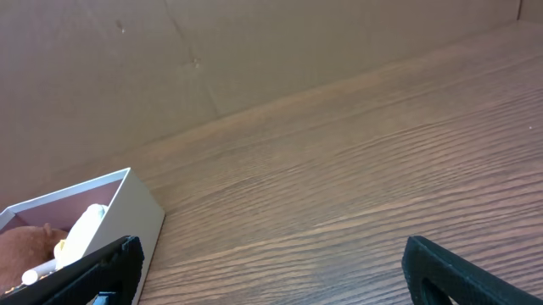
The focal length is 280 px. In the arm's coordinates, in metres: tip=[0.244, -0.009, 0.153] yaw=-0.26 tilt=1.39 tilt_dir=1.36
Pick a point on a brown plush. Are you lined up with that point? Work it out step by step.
Brown plush: at (27, 241)
Going straight down, the gripper lands: below the picture
Gap right in the picture ≈ -0.336 m
Gap up in the picture ≈ 0.147 m
Picture right, in the arm's axes = (cos(yaw), sin(yaw)) = (cos(-0.26), sin(-0.26)) = (0.966, -0.257)
Picture up, in the arm's axes = (-sin(yaw), cos(yaw)) = (0.257, 0.966)
Move = gap right * picture right + gap up * picture up = -0.336 * (0.966, -0.257) + 0.147 * (0.257, 0.966) = (-0.287, 0.228) m
New position = tip + move = (0.244, -0.009) + (-0.287, 0.228) = (-0.043, 0.219) m
Distance to move = sqrt((-0.287)^2 + 0.228^2) = 0.367 m
Lined up (within 0.02 m)? 0.367 >= 0.02, so no
